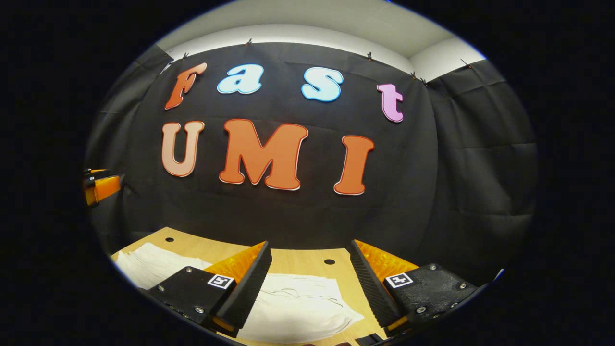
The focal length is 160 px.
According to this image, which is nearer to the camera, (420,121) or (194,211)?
(194,211)

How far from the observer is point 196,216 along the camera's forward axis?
59.7 cm

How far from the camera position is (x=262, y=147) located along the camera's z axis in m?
0.620

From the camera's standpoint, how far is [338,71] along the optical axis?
626mm

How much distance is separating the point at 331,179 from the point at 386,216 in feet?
1.539

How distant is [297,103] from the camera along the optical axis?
62.1cm

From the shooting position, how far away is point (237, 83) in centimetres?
54.6

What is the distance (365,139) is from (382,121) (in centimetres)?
18.4

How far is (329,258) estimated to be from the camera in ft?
2.197

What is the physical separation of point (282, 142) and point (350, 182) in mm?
388

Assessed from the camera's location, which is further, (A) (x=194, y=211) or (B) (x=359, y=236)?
(B) (x=359, y=236)

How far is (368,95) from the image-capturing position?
68.6cm

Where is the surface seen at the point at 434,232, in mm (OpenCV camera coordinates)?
(1003, 502, 845)

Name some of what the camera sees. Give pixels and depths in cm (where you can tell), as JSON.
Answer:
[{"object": "wooden table", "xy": [307, 259], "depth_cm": 64.2}, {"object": "white trousers", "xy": [293, 307]}, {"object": "black cloth wall", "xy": [432, 192], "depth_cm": 92.4}]

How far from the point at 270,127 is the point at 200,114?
1.202 ft

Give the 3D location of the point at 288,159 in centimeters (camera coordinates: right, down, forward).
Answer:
(-8.8, -8.4, 65.3)

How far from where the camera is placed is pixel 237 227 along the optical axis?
0.659 metres

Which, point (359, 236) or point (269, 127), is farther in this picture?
point (359, 236)
